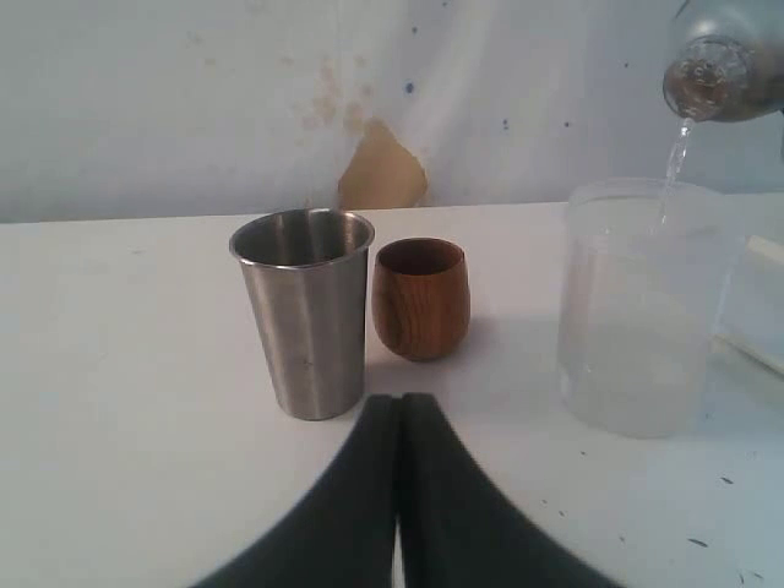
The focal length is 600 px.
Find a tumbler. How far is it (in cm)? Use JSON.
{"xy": [306, 314], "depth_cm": 35.0}
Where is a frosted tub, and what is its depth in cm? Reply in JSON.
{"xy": [642, 306], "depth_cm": 33.3}
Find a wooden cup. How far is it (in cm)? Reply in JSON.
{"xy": [420, 297], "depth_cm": 42.9}
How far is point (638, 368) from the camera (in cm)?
35.9
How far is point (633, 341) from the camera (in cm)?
35.0
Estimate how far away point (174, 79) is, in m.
0.672
